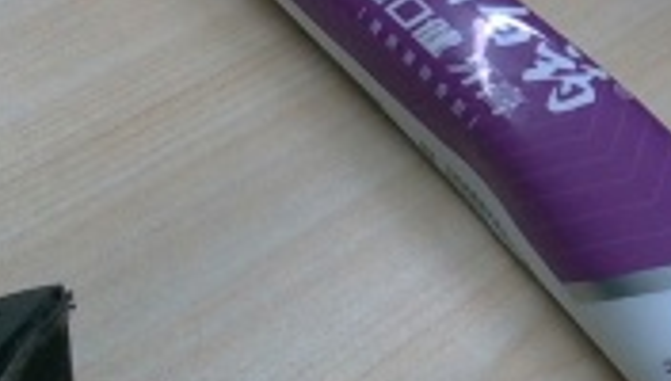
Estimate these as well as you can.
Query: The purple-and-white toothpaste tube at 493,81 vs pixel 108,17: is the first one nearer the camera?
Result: Yep.
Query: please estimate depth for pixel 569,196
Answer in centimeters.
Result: 13.3 centimeters.
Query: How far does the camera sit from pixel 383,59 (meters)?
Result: 0.151 meters.
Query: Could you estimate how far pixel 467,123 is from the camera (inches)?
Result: 5.6 inches.
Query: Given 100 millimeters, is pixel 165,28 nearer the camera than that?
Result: Nope.
